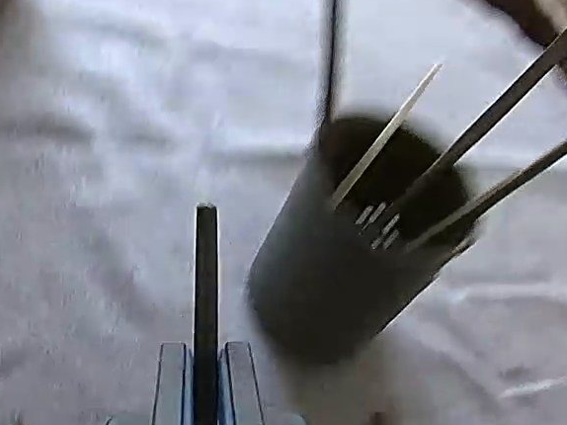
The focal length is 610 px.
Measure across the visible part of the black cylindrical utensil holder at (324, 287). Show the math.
Real size ≈ 12.2 cm
Edge pixels: (257, 321), (436, 147)
Size in the image = √((436 − 257)² + (321 − 147)²) = 250 px
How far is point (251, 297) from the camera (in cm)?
31.1
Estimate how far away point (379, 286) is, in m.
0.249
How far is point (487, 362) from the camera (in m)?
0.317
